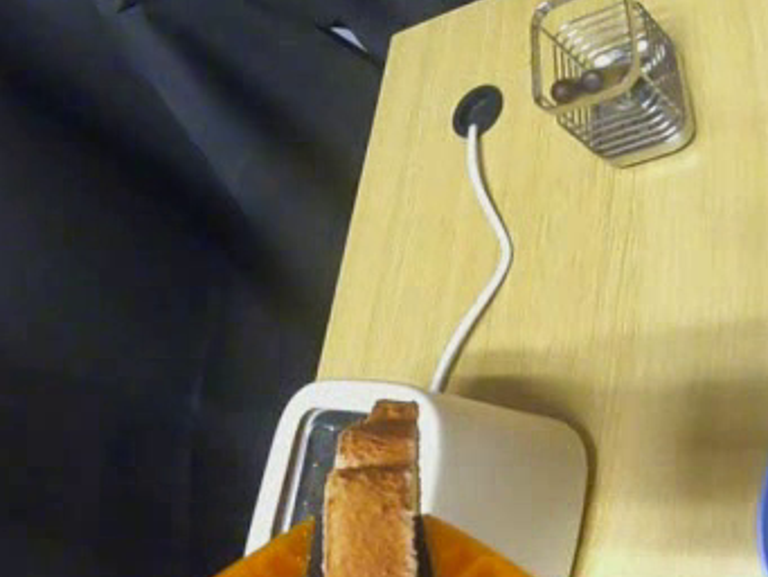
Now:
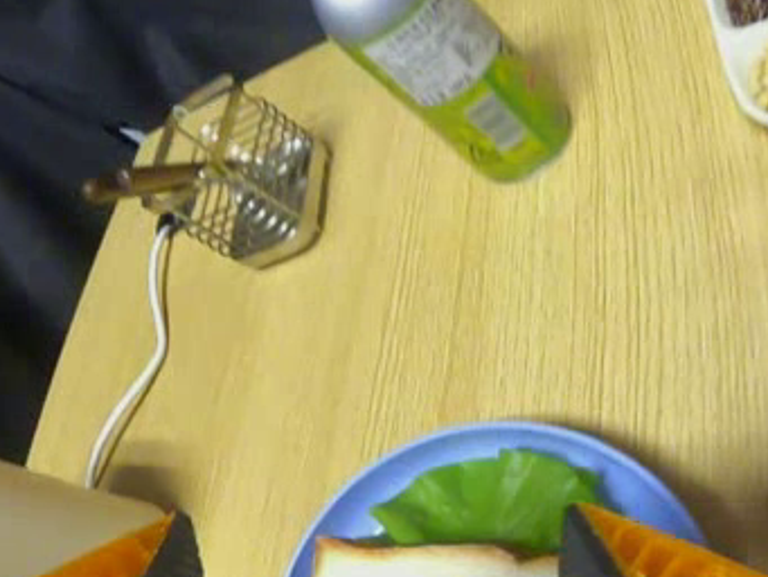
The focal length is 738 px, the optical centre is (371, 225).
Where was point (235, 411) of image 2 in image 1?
[627, 310]
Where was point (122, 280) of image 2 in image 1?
[422, 185]
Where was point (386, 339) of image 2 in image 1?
out of view
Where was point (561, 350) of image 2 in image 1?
out of view
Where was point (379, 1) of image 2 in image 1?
out of view
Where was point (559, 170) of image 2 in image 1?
out of view
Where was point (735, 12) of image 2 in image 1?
out of view
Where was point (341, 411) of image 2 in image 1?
out of view
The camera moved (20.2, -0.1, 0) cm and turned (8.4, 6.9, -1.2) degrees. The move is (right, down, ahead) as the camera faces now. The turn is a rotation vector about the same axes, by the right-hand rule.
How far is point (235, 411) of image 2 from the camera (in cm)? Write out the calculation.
Match in image 1: (627, 310)
Lens distortion: too large to triangulate
Estimated depth ~ 45.9 cm
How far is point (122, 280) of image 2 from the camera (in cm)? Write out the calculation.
Match in image 1: (422, 185)
Lens distortion: too large to triangulate
Estimated depth ~ 66.6 cm
